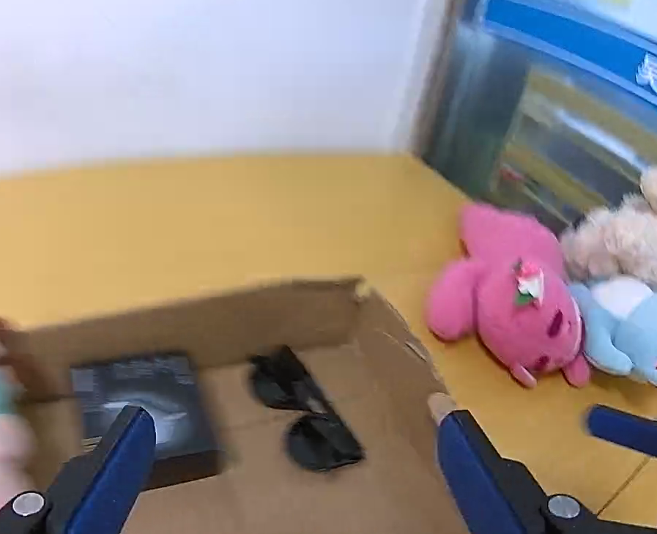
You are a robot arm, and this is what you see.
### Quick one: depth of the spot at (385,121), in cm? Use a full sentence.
From the lens, the spot at (385,121) is about 94.3 cm away.

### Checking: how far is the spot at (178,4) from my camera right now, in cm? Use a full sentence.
Along the camera's viewing axis, the spot at (178,4) is 59.6 cm out.

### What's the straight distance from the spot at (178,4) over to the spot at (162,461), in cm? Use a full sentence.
The spot at (162,461) lies at a distance from the spot at (178,4) of about 65.1 cm.

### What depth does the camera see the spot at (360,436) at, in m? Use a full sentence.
Along the camera's viewing axis, the spot at (360,436) is 0.371 m out.

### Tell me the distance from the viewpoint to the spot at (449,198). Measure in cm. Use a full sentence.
Looking through the camera, the spot at (449,198) is about 85.1 cm away.

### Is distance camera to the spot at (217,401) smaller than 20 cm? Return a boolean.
False

